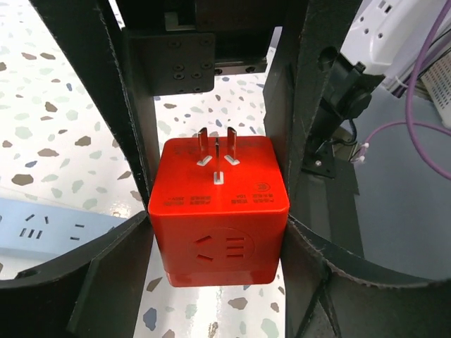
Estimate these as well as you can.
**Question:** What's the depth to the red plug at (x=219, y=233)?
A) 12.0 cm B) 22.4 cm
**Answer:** A

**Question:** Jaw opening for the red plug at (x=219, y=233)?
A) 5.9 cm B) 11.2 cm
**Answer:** A

